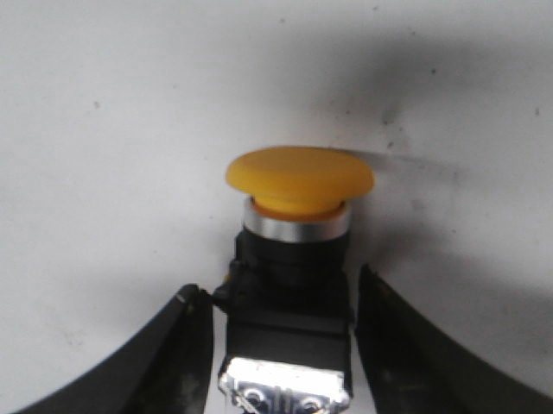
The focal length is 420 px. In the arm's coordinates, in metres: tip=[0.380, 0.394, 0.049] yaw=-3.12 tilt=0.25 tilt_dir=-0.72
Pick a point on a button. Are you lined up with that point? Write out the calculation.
Button: pixel (294, 285)
Going straight down, the gripper lands at: (284, 313)
Gap right in the image ~ 0.003 m
Gap up in the image ~ 0.012 m
Image right, in the arm's axes = (cos(yaw), sin(yaw)) = (cos(-3.12), sin(-3.12)) = (-1.000, -0.022)
Image up, in the arm's axes = (-sin(yaw), cos(yaw)) = (0.022, -1.000)
Move = gap right * image right + gap up * image up = 0.003 * (-1.000, -0.022) + 0.012 * (0.022, -1.000) = (-0.003, -0.012) m
Goal = tip + move = (0.380, 0.394) + (-0.003, -0.012) = (0.377, 0.382) m
Distance to move = sqrt((-0.003)**2 + (-0.012)**2) = 0.012 m
Lined up (within 0.02 m)? 0.012 < 0.02, so yes
